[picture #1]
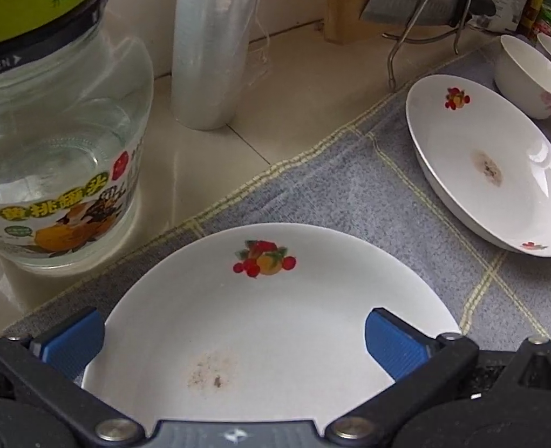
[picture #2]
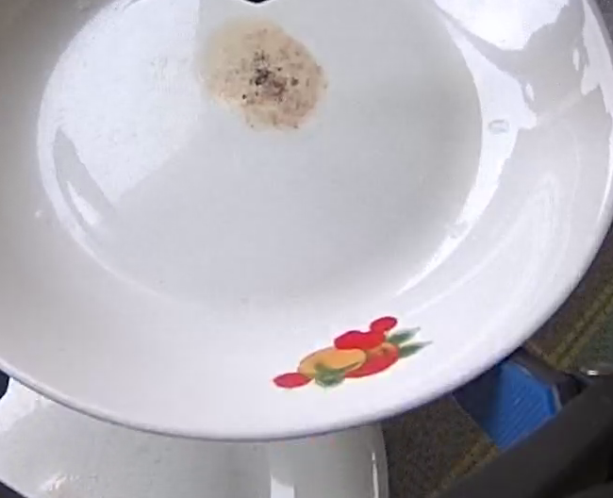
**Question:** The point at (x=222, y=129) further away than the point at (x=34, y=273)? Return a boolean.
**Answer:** true

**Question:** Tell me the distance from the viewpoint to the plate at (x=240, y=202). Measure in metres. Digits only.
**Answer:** 0.163

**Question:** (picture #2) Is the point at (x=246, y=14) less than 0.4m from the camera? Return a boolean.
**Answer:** true

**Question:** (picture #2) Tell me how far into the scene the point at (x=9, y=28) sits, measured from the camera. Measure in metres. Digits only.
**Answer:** 0.170

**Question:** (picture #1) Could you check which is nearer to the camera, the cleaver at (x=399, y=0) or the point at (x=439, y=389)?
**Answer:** point at (x=439, y=389)

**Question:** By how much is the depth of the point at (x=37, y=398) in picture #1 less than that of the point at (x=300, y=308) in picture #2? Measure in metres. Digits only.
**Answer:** 0.089

